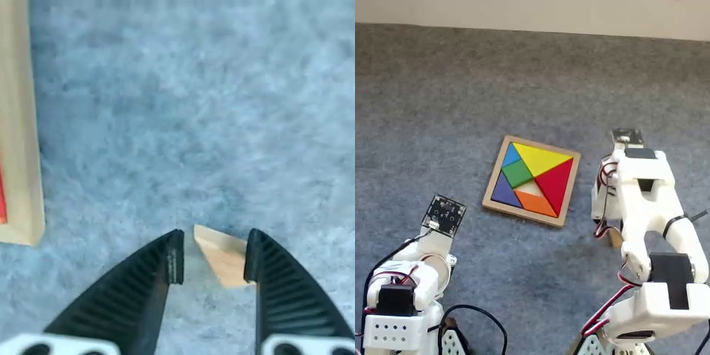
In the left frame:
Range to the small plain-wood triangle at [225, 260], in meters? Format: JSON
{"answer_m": 0.129}
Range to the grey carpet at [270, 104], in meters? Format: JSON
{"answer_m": 0.100}
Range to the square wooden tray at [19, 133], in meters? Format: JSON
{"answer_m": 0.107}
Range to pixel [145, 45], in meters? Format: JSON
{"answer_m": 0.097}
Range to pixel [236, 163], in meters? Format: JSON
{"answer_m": 0.110}
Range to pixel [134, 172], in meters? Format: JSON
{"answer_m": 0.116}
